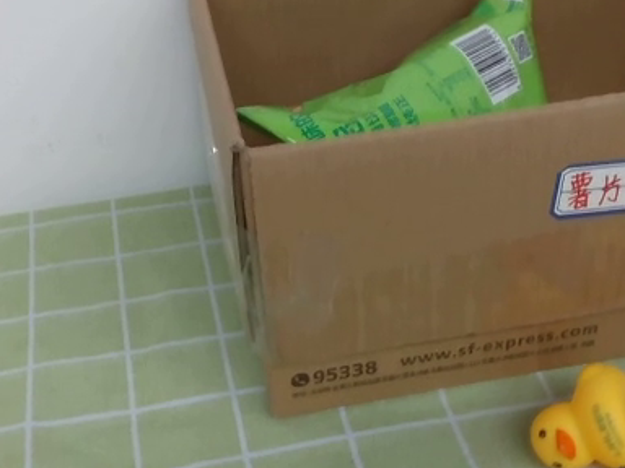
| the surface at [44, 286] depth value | 55.6 cm |
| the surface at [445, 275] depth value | 42.2 cm |
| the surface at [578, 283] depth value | 44.4 cm |
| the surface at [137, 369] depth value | 49.9 cm |
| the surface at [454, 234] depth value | 40.7 cm |
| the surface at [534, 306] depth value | 45.0 cm |
